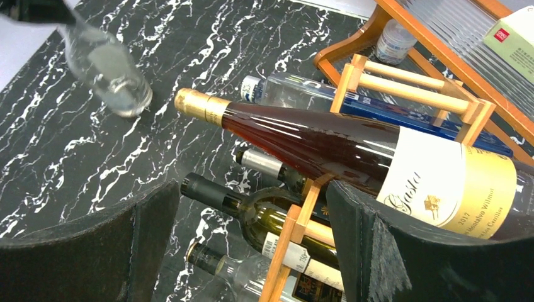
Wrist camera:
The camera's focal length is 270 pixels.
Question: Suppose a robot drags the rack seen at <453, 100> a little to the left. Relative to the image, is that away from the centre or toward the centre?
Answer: toward the centre

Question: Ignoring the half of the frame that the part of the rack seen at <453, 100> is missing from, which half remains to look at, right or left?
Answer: right

